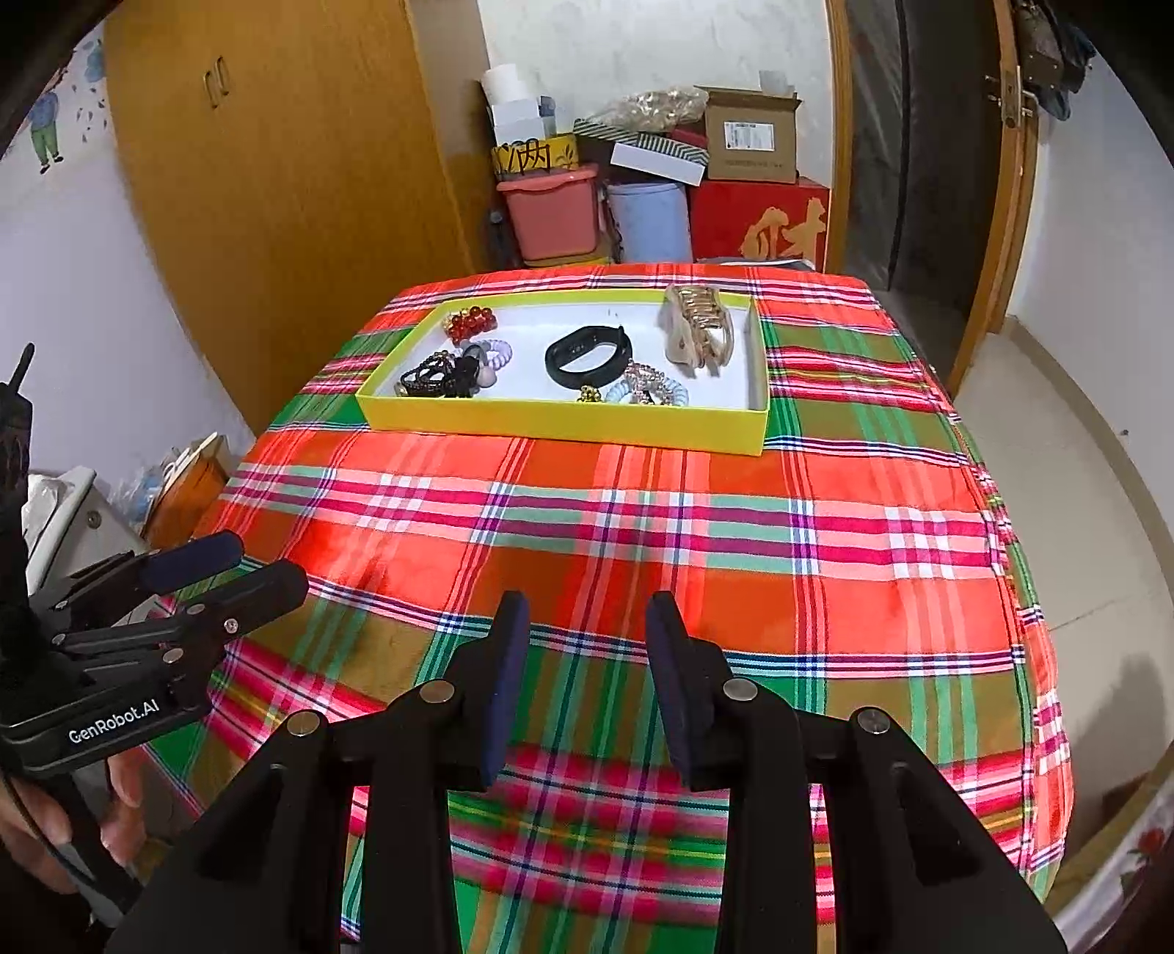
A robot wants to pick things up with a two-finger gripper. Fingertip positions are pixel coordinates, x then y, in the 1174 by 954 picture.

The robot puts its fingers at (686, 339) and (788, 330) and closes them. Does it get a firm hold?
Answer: No

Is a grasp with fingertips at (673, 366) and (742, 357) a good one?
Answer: Yes

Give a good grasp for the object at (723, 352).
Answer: [[661, 345], [737, 340]]

